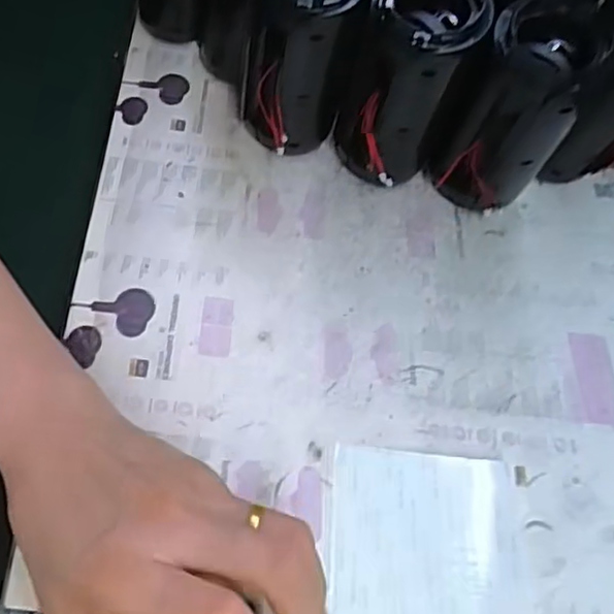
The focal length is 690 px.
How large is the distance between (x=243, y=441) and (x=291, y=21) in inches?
8.98

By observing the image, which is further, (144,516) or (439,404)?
(439,404)

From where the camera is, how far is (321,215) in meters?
0.45

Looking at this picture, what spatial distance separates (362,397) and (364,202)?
0.443ft

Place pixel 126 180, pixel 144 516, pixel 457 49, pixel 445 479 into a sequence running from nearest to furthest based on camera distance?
pixel 144 516 → pixel 457 49 → pixel 445 479 → pixel 126 180

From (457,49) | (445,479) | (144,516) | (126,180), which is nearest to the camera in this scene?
(144,516)

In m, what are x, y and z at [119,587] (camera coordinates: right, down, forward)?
(-0.072, 0.105, 0.271)

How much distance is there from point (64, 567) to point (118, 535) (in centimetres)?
3.0

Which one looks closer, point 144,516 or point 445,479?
point 144,516

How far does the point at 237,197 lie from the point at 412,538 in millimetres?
222

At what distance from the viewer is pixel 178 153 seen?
0.45m

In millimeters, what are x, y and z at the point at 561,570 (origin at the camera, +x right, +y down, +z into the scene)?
(125, 130, 391)

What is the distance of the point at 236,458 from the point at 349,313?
111mm

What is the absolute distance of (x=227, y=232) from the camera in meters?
0.44

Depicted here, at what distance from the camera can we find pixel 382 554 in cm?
37.2

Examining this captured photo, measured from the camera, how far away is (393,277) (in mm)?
447

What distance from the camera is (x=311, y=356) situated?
41.2 centimetres

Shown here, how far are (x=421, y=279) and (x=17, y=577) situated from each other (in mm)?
282

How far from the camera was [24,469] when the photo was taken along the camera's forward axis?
302 millimetres

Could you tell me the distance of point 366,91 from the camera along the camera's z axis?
0.40 metres

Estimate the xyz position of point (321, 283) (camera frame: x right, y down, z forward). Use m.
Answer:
(0.008, -0.016, 0.434)

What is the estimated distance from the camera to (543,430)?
421 millimetres

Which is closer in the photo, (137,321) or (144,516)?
(144,516)
